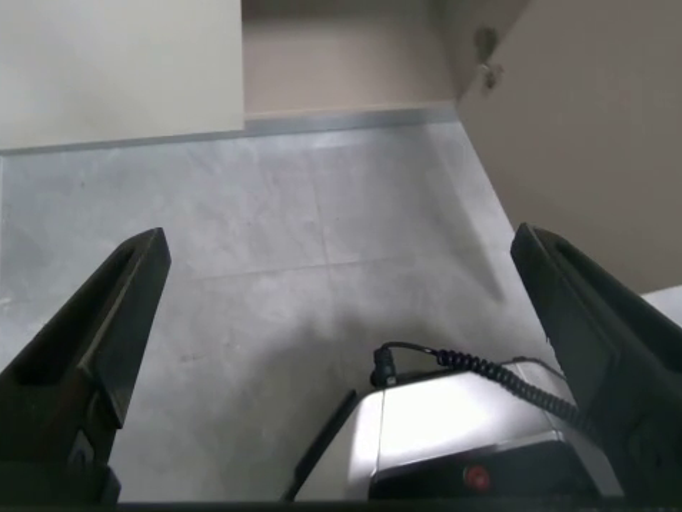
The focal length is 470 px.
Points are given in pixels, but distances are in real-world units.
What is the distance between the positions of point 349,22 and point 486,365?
64.5 cm

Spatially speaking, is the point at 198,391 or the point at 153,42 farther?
the point at 198,391

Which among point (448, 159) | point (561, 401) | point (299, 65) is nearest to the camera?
point (561, 401)

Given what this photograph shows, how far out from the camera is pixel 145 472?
70.6 centimetres

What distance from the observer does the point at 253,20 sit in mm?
812

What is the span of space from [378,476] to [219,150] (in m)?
0.637

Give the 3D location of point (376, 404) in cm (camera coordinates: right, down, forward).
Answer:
(4.2, 17.7, 55.5)

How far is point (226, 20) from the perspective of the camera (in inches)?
21.14

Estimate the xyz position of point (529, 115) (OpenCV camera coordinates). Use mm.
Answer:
(271, -203, 688)

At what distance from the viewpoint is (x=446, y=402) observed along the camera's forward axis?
570 mm

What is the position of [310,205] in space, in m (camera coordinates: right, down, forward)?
(-0.059, -0.096, 0.885)

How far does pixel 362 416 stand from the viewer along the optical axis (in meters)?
0.548

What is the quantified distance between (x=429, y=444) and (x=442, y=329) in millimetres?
326

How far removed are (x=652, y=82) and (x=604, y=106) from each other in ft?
0.214

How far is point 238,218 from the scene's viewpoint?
0.852 metres

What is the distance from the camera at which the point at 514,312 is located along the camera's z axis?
894mm

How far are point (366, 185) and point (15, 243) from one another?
64.5 cm

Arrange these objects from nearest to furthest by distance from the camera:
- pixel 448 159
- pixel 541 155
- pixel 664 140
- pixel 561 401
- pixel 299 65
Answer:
pixel 664 140 → pixel 561 401 → pixel 541 155 → pixel 299 65 → pixel 448 159

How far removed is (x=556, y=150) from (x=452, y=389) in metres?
0.358

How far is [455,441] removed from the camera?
0.562 metres

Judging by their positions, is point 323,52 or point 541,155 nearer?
point 541,155

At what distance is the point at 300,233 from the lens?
2.842 ft
